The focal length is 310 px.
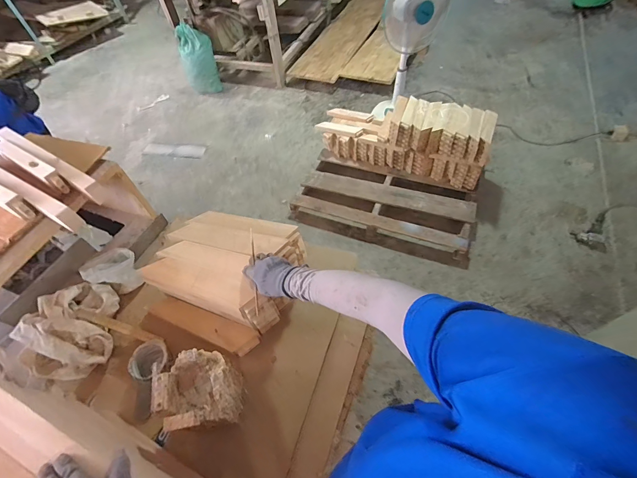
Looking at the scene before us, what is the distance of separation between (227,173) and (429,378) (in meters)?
1.978

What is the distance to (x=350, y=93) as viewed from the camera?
8.129 ft

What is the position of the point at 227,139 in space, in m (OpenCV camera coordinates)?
(-0.675, -0.734, 2.239)

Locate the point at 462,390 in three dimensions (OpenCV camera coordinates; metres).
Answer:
(0.108, 0.114, 0.233)

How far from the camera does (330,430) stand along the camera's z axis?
2.015ft

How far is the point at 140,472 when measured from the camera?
43.4 cm

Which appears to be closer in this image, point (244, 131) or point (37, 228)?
point (37, 228)

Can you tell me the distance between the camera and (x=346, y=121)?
6.353 ft

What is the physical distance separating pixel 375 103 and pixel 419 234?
1.378 m

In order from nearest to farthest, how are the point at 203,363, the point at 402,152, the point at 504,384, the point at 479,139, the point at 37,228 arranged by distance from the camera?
the point at 504,384, the point at 203,363, the point at 37,228, the point at 479,139, the point at 402,152

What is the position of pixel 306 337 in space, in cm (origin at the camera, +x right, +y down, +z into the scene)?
(-2.9, 22.8, 71.4)

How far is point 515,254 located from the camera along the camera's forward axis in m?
1.582

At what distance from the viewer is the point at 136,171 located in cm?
217.1

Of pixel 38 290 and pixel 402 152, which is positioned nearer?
pixel 38 290

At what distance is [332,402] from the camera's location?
64.0cm

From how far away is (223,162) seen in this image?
6.922ft

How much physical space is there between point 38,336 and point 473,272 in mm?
1598

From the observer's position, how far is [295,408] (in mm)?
635

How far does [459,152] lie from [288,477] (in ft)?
5.107

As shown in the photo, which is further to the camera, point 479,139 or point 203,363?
point 479,139

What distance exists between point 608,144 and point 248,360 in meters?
2.380

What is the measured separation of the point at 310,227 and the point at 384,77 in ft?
4.824

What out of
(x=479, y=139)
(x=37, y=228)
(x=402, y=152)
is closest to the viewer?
(x=37, y=228)
